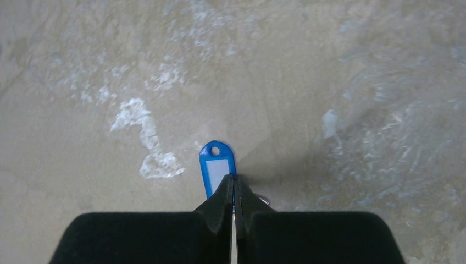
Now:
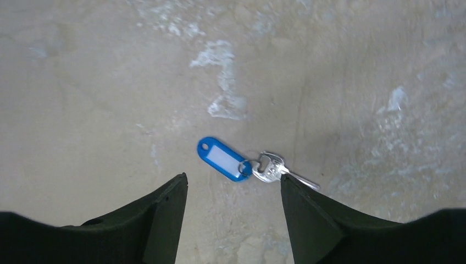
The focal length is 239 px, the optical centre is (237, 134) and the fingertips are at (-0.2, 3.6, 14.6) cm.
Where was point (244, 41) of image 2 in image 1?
[156, 95]
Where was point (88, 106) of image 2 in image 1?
[23, 190]
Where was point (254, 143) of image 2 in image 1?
[194, 199]
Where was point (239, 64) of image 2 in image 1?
[157, 119]
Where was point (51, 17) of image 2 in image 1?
out of view
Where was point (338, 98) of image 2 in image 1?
[268, 135]
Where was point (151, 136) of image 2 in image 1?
[91, 209]
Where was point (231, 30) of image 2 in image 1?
[140, 86]
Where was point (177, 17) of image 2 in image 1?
[85, 84]
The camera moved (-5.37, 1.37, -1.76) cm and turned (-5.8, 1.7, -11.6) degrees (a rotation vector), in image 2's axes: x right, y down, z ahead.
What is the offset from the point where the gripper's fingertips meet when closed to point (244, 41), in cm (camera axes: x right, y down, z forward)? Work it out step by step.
Match in image 1: (156, 95)
Lens distortion: small
Corrected for the turn = (156, 95) rotated by (5.8, -1.7, 11.6) degrees = (158, 52)
Parallax in x = 158 − 244 = -86 px
Pixels from centre = 158 − 237 = -79 px
Depth = (focal length × move right − pixels from centre × move ahead) / parallax = (239 × (-5.37) − (-79) × (-1.76)) / (-86) = (-1283.43 − 139.04) / (-86) = -1422.47 / (-86) = 16.5 cm
Right of the camera = (x − centre x) × depth / focal length = (244 − 237) × 16.5 / 239 = 0.5 cm
Down from the camera = (y − centre y) × depth / focal length = (41 − 134) × 16.5 / 239 = -6.4 cm
Offset = (right, down, depth) − fingertips = (0.5, -6.4, 16.5) − (-0.2, 3.6, 14.6) = (0.7, -10.0, 1.9) cm
Would the fingertips close on that exact spot? no
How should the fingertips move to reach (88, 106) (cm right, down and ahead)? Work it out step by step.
Match in image 1: (23, 190)
Lens distortion: small
Corrected for the turn = (23, 190) rotated by (5.8, -1.7, 11.6) degrees = (7, 121)
Parallax in x = 7 − 88 = -81 px
Pixels from centre = 7 − 237 = -230 px
Depth = (focal length × move right − pixels from centre × move ahead) / parallax = (239 × (-5.37) − (-230) × (-1.76)) / (-81) = (-1283.43 − 404.8) / (-81) = -1688.23 / (-81) = 20.8 cm
Right of the camera = (x − centre x) × depth / focal length = (88 − 237) × 20.8 / 239 = -13.0 cm
Down from the camera = (y − centre y) × depth / focal length = (106 − 134) × 20.8 / 239 = -2.4 cm
Offset = (right, down, depth) − fingertips = (-13.0, -2.4, 20.8) − (-0.2, 3.6, 14.6) = (-12.8, -6.0, 6.2) cm
Would the fingertips close on that exact spot? no
